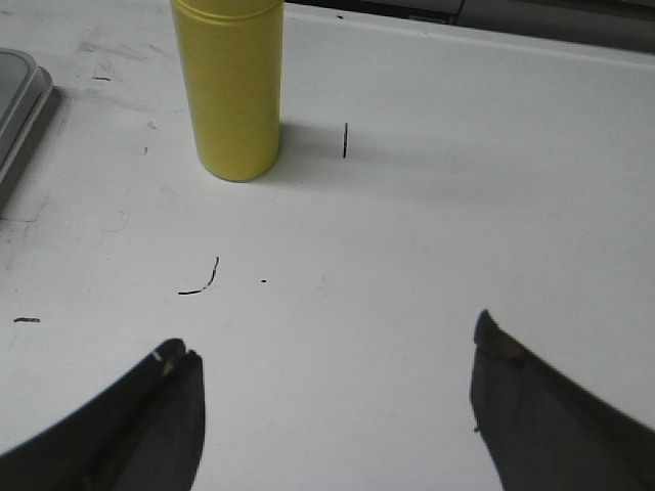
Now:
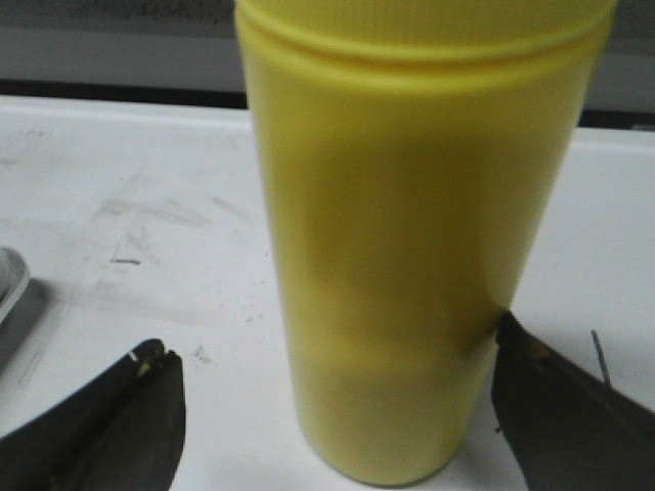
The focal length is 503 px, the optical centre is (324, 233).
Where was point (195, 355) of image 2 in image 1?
[148, 125]
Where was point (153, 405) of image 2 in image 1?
on the gripper
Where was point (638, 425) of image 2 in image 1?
on the gripper
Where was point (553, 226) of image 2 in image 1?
[342, 72]
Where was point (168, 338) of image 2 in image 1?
[132, 117]
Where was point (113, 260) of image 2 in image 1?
[93, 77]
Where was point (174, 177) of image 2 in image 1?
[122, 29]
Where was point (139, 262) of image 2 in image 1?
[109, 79]
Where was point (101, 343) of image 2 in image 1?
[97, 118]
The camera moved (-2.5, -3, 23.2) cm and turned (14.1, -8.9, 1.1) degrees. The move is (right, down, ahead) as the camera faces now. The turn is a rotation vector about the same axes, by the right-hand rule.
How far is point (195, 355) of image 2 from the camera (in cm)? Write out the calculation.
Match in image 1: (148, 125)
Lens distortion: small
With the camera's turn undone = (148, 125) rotated by (-14.1, 8.9, -1.1) degrees = (234, 255)
Shift in y = 255 - 355 = -100 px
Pixels from centre = 255 - 233 = 22 px
Depth = (focal length * move down - pixels from centre * move ahead) / shift = (503 * (-3) - 22 * 23.2) / (-100) = (-1509 - 510.4) / (-100) = -2019.4 / (-100) = 20.2 cm
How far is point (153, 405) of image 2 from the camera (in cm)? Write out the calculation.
Match in image 1: it moves with the camera, so can't triangulate
Depth by eye ≈ 10.0 cm
